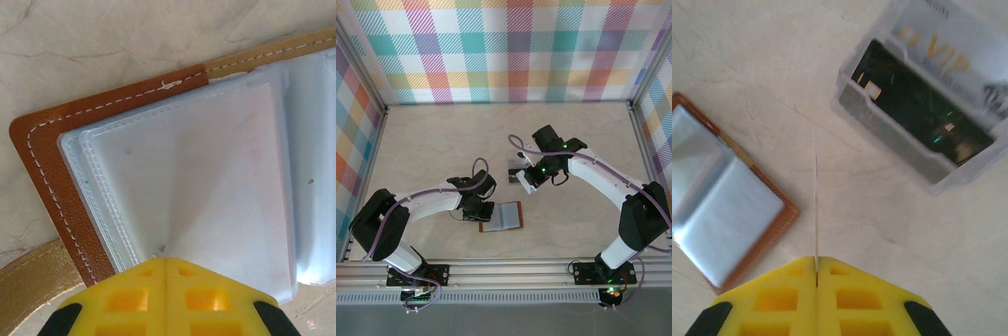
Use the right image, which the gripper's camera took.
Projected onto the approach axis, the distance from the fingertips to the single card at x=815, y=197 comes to 122 millimeters.
